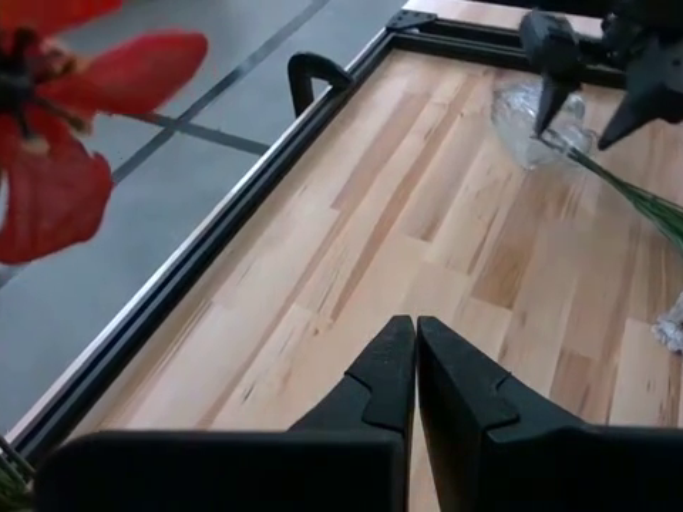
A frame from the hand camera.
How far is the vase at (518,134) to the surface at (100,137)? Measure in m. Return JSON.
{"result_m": 2.16}

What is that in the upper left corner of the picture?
It is a red flower with a dark center.

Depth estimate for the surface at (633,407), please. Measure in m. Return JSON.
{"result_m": 0.32}

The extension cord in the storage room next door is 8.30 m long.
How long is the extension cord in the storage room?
The extension cord is 8.30 m long.

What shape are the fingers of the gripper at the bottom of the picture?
They are wedge-shaped, tapering toward their tips.

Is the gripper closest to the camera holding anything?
No, nothing.

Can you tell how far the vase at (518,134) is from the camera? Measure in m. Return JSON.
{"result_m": 0.48}

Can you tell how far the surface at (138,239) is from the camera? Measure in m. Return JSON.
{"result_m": 1.73}

